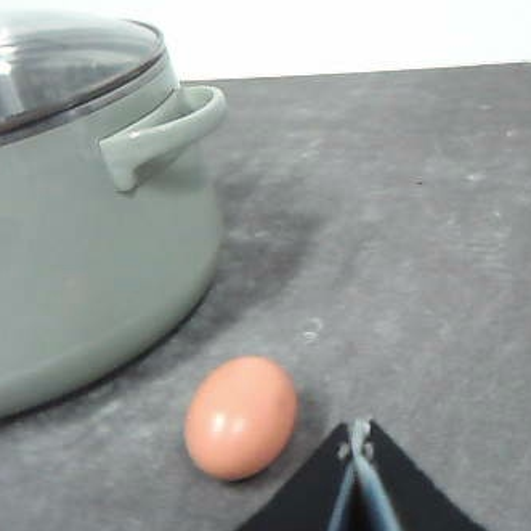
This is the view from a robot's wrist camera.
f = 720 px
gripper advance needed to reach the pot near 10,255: 17 cm.
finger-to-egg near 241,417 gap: 16 cm.
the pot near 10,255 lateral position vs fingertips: 14 cm left.
